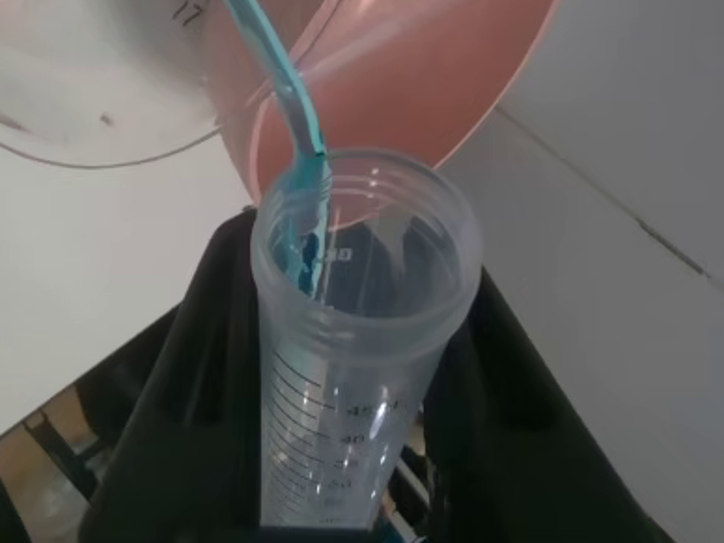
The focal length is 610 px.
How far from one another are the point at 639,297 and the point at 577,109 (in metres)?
0.139

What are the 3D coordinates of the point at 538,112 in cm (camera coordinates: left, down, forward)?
(-11.2, -10.2, 40.5)

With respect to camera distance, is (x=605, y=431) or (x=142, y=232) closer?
(x=142, y=232)

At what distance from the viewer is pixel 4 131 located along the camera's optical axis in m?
0.199

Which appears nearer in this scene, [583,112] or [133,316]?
[133,316]

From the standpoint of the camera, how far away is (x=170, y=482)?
6.8 cm

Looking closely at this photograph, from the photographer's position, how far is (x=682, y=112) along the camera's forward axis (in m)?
0.319

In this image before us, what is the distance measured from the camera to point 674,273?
39.7cm

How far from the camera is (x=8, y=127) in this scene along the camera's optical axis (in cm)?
19.9

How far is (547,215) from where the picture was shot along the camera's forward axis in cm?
45.7

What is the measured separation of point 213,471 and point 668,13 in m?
0.301

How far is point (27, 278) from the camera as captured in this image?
25.9 centimetres

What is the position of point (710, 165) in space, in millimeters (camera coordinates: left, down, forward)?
(-173, -54, 325)

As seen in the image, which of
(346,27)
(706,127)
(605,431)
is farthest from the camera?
(605,431)

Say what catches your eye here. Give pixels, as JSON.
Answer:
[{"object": "beaker", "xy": [38, 60]}, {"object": "thin cyan-blue stream", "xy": [277, 64]}]

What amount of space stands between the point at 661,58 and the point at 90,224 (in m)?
0.281

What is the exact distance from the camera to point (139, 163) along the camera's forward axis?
25.8 cm

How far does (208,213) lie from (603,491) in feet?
0.912
